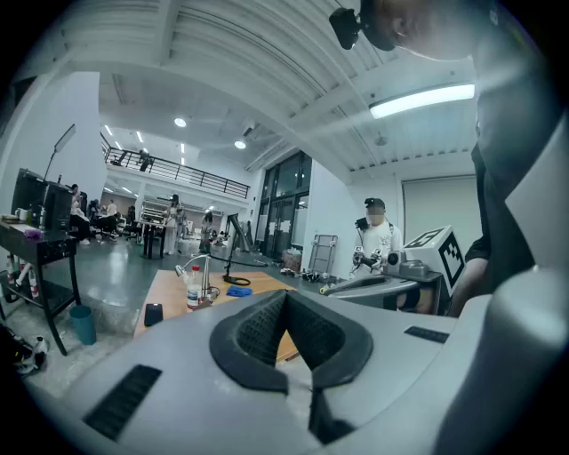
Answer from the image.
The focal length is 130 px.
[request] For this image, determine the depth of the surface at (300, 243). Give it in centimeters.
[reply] 425.2 cm
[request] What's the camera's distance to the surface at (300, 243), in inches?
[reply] 165.9 in
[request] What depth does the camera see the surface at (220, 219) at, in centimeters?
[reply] 553.8 cm
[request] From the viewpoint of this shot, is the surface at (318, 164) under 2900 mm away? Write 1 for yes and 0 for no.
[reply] 0
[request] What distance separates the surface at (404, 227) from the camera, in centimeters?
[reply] 215.0 cm
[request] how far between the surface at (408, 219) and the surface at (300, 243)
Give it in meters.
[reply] 2.947 m
